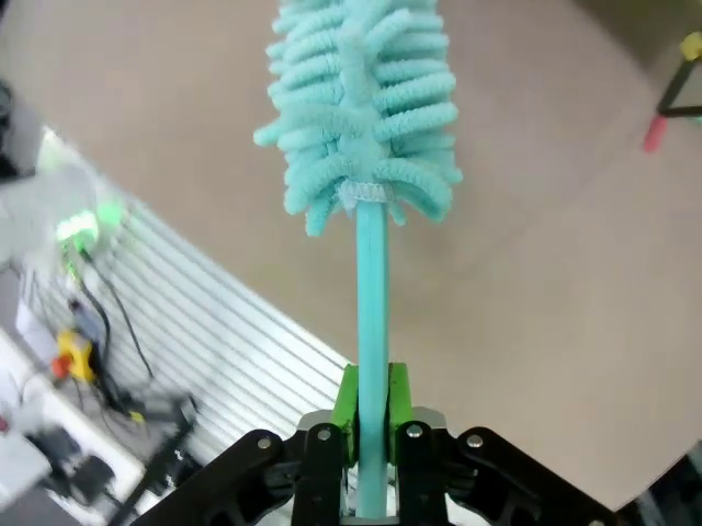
Are the camera and point (147, 369) separated by more than 1 m? Return JSON. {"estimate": false}
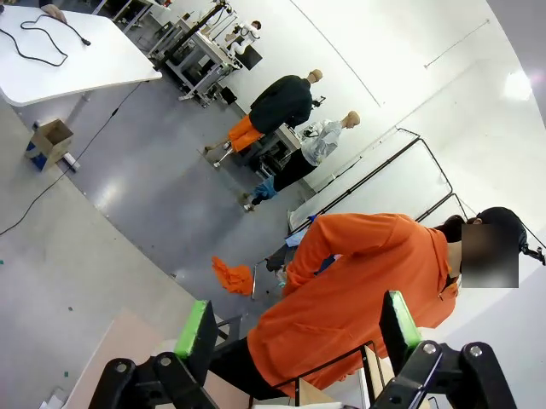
Are the camera and point (188, 27) separated by more than 2 m? Return JSON. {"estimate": true}
